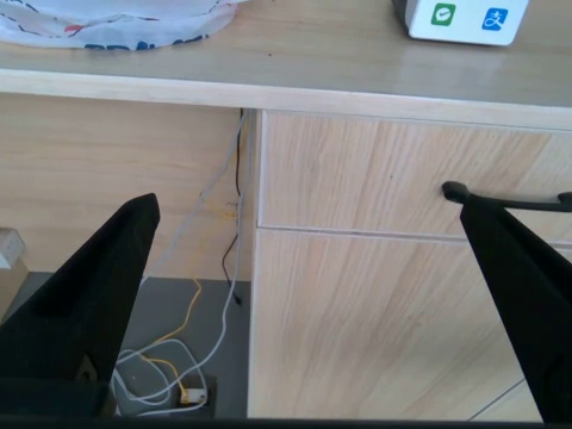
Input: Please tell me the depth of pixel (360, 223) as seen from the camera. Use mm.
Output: 400
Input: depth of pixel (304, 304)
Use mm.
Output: 490
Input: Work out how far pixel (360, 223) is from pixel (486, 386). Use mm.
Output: 473
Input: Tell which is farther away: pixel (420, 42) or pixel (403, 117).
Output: pixel (420, 42)
